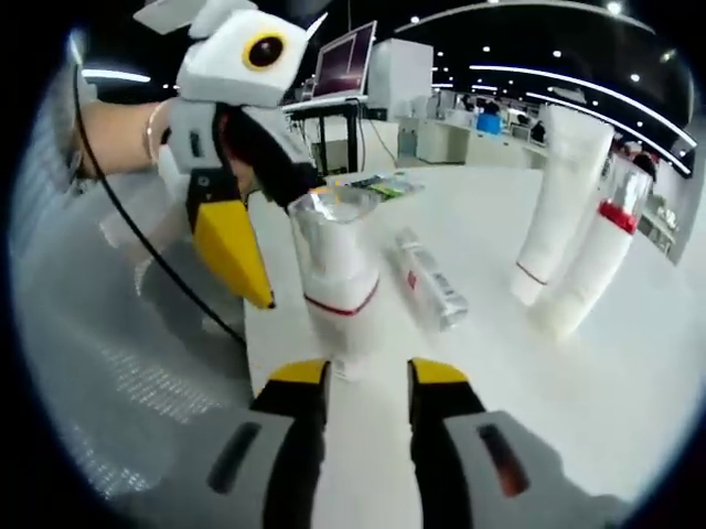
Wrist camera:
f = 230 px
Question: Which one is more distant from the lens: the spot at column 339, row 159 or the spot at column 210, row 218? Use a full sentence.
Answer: Between the spot at column 339, row 159 and the spot at column 210, row 218, the object deeper in the scene is the spot at column 339, row 159.

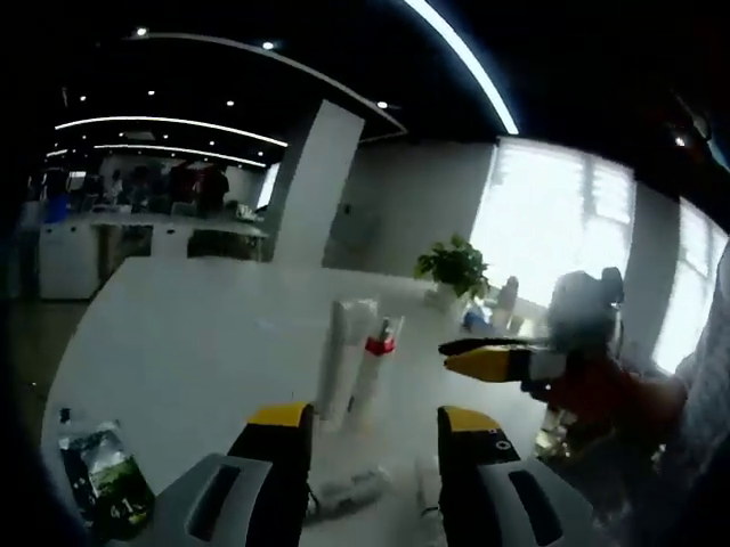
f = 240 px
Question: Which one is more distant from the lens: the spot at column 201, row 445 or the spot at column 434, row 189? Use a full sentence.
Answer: Between the spot at column 201, row 445 and the spot at column 434, row 189, the object deeper in the scene is the spot at column 434, row 189.

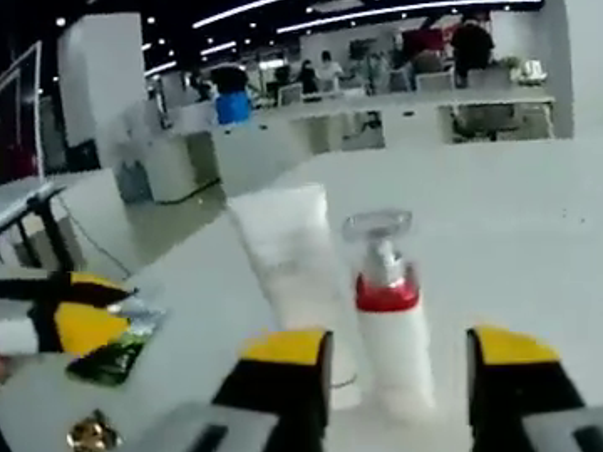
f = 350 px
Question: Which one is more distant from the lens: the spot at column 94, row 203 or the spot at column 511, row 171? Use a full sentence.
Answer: Between the spot at column 94, row 203 and the spot at column 511, row 171, the object deeper in the scene is the spot at column 94, row 203.

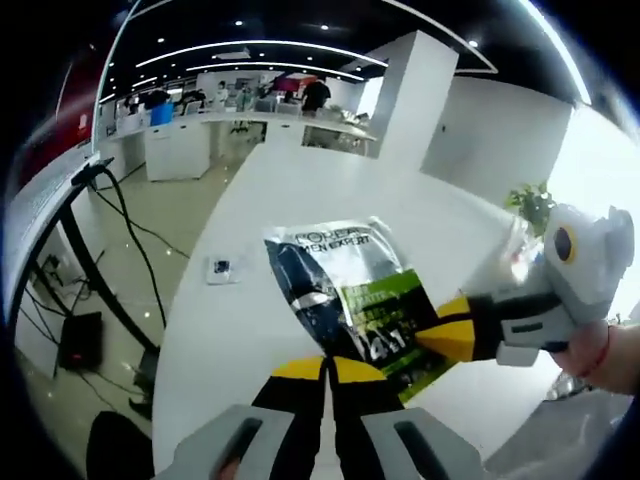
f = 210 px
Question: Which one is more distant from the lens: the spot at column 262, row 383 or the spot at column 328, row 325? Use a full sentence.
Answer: Between the spot at column 262, row 383 and the spot at column 328, row 325, the object deeper in the scene is the spot at column 262, row 383.

